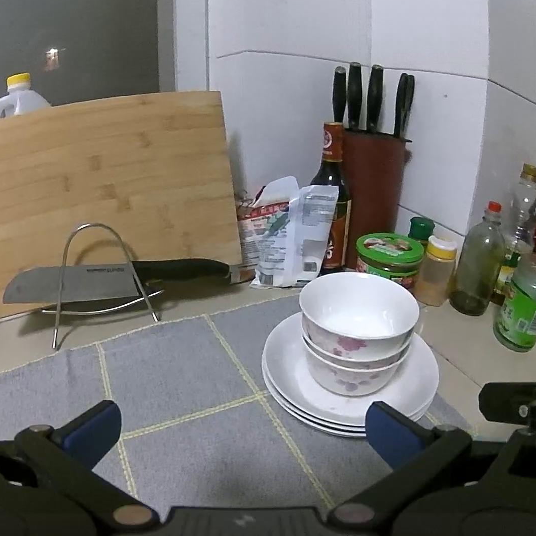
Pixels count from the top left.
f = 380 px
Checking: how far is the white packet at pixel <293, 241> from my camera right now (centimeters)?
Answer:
53.0 cm
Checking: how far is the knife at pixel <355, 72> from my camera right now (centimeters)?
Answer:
49.6 cm
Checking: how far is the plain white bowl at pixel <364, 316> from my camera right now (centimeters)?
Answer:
36.5 cm
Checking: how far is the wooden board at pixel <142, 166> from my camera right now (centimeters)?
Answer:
44.0 cm
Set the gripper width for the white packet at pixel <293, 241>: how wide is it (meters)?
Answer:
0.092 m
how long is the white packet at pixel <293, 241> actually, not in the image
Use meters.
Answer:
0.150 m
